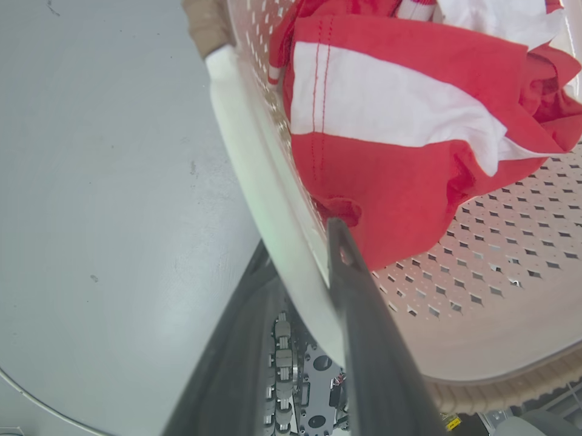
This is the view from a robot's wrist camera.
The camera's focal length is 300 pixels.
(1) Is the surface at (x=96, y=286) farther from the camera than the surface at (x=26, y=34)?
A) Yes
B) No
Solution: A
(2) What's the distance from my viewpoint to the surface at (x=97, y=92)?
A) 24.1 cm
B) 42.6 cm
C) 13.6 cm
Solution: B
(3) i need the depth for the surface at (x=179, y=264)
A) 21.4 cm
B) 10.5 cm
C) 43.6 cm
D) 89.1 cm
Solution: C
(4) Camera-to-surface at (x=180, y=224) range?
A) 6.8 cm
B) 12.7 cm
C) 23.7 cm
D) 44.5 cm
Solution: D
